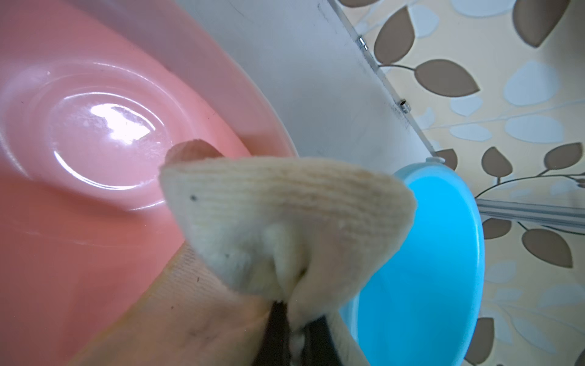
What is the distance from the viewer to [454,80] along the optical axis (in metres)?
0.39

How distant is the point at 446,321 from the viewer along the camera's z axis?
23.8 cm

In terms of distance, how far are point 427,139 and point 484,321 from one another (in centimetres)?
45.5

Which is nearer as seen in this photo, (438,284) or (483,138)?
(438,284)

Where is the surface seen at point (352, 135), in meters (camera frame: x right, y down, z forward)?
(0.113, -0.082, 0.402)

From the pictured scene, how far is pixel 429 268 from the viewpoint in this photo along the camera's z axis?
27.3cm

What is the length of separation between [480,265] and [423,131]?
370 millimetres

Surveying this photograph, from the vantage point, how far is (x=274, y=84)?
31.8 centimetres

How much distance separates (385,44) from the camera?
38.6 cm

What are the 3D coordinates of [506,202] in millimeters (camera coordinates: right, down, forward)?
(616, 61, 596)

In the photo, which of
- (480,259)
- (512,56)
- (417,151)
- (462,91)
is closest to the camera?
(480,259)

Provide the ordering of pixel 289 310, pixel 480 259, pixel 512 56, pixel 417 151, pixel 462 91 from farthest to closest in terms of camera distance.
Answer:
pixel 417 151, pixel 462 91, pixel 512 56, pixel 480 259, pixel 289 310

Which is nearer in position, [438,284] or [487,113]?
[438,284]

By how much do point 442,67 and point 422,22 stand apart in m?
0.09

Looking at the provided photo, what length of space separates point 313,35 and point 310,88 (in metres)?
0.09

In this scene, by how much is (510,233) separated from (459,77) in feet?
1.55

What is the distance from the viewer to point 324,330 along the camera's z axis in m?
0.06

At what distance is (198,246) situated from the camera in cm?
6.9

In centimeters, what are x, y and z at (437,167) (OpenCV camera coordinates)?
(13.9, -1.2, 19.9)

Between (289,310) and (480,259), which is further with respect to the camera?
(480,259)

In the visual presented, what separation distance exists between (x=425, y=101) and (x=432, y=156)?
0.557 feet

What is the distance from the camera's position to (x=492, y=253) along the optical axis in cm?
57.7

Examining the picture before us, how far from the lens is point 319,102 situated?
1.184 ft
